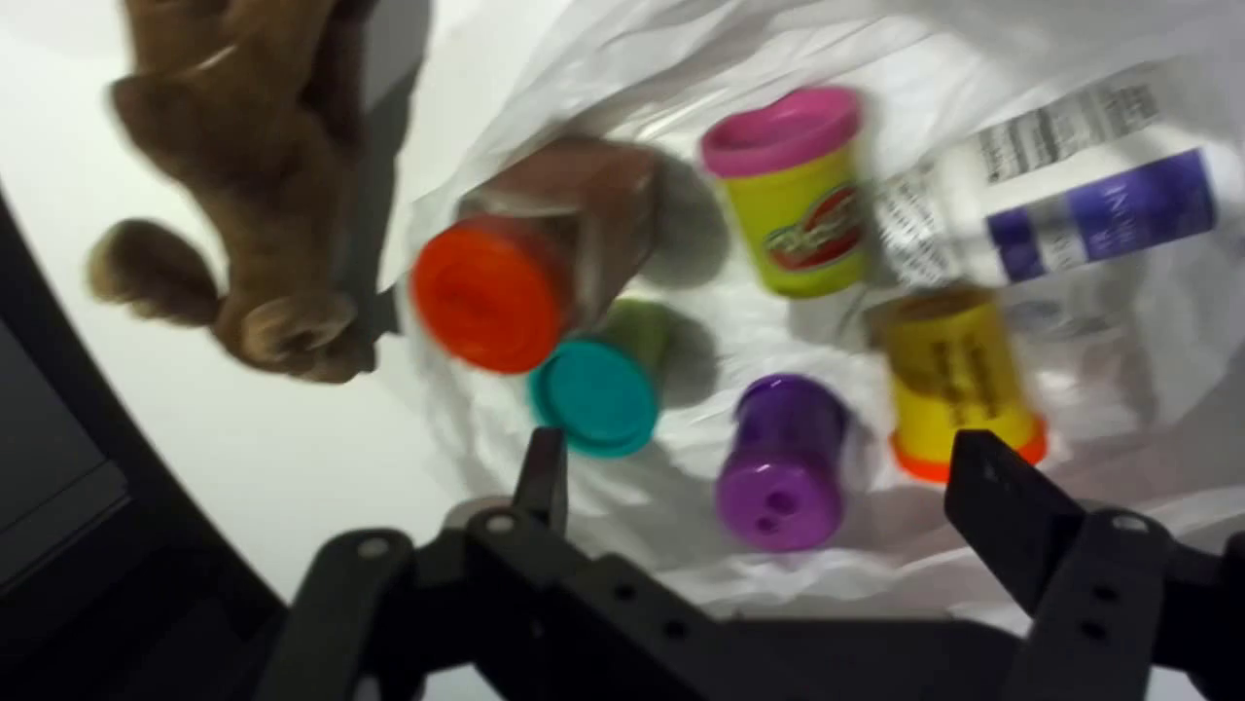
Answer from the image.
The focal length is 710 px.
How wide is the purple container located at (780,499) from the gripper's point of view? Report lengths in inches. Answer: 1.6
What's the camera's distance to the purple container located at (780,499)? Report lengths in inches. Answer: 10.3
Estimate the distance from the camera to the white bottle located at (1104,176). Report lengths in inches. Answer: 7.1
